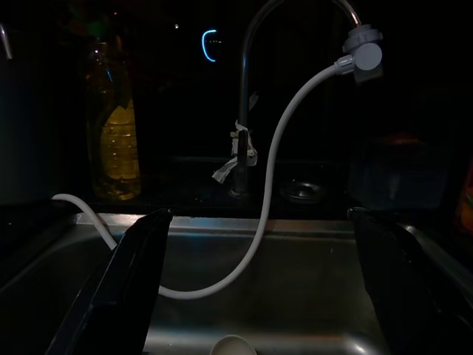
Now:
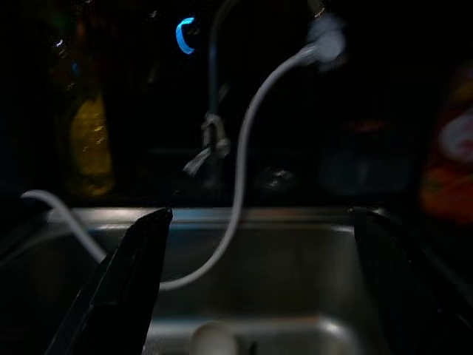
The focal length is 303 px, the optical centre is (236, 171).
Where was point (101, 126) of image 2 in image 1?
[131, 132]
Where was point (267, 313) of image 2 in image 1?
[290, 328]
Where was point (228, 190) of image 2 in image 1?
[254, 200]
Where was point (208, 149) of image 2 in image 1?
[236, 158]
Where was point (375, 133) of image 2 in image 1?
[409, 146]
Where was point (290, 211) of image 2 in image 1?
[318, 224]
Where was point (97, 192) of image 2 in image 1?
[124, 197]
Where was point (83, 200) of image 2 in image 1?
[111, 204]
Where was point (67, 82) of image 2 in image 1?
[101, 89]
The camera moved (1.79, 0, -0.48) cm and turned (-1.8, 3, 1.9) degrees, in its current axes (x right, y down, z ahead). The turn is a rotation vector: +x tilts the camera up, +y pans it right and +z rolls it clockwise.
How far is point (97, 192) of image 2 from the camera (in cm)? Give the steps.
Match in image 1: (124, 197)
Lens distortion: small
Without the rotation = (124, 197) rotated by (1.8, -3, -1.9) degrees = (107, 192)
Parallax in x = 107 - 97 = 10 px
Pixels from centre = 107 - 236 = -129 px
Depth = (focal length · move right - pixels from centre · move ahead) / parallax = (303 · 1.79 - (-129) · (-0.48)) / 10 = (542.37 - 61.92) / 10 = 480.45 / 10 = 48.0 cm
